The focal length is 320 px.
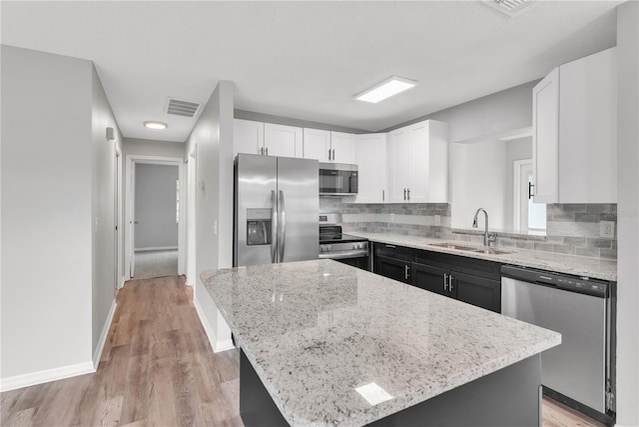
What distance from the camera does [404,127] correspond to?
12.9 ft

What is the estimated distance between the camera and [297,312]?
3.72ft

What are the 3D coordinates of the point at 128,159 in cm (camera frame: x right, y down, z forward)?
(-300, -84, 509)

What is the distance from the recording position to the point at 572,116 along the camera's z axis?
7.01ft

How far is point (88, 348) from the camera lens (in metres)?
2.50

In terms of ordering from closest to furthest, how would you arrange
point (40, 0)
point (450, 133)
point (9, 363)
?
point (40, 0) < point (9, 363) < point (450, 133)

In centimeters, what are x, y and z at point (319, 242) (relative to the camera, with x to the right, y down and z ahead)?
(1, 32, 363)

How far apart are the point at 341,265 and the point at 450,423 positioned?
1.21 meters

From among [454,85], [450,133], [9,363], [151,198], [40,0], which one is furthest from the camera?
[151,198]

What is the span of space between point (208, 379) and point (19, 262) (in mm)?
1559

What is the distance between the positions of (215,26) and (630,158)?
2478mm

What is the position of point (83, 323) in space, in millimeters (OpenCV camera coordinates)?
(-1800, 837, 2475)

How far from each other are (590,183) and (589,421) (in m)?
1.45

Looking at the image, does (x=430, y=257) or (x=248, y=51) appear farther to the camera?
(x=430, y=257)

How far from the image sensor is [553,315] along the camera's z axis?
2.12m

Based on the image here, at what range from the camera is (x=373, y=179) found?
13.9 feet

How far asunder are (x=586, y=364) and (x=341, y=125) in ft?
11.6

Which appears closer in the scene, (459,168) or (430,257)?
(430,257)

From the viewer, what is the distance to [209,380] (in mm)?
2439

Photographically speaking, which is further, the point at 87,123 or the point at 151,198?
the point at 151,198

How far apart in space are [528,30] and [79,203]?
3327 millimetres

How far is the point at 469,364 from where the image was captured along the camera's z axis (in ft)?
2.54

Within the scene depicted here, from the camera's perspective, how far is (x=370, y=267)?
3.89 m
